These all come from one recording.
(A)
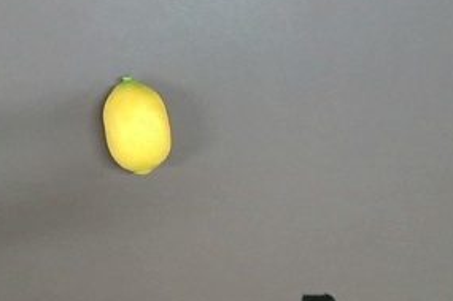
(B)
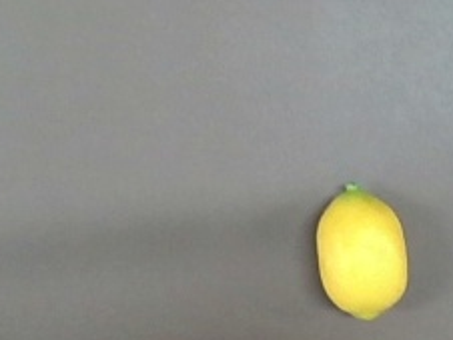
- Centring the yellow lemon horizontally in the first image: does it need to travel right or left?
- right
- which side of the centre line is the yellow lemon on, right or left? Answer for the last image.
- right
